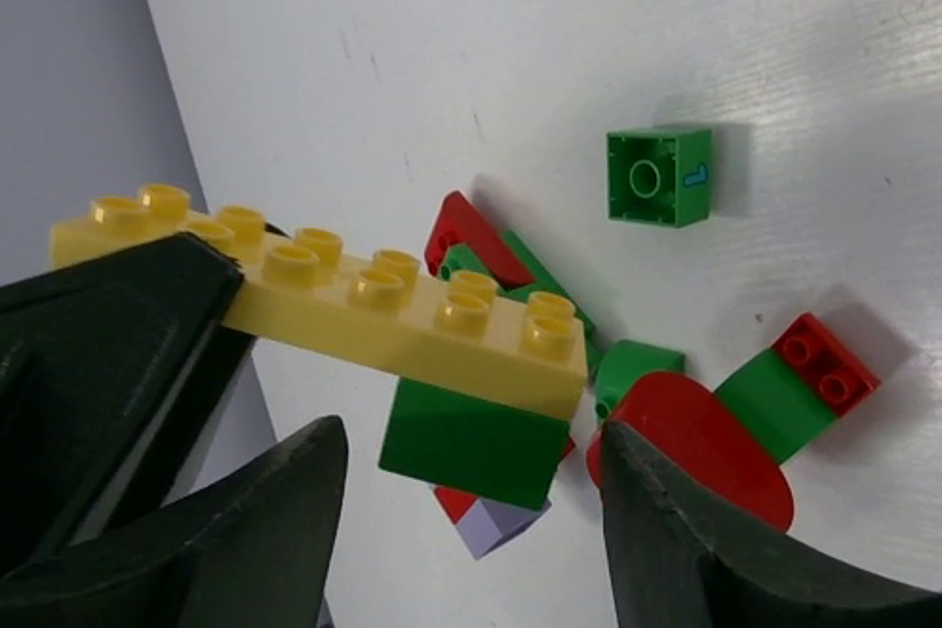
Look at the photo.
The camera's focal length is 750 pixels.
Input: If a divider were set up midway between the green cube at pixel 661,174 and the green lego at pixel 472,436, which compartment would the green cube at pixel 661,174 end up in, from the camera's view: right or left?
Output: right
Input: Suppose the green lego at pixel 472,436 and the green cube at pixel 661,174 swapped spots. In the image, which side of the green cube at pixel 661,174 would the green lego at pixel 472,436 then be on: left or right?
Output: right
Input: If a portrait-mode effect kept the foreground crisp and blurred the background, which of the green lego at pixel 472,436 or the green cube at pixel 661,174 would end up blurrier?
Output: the green cube
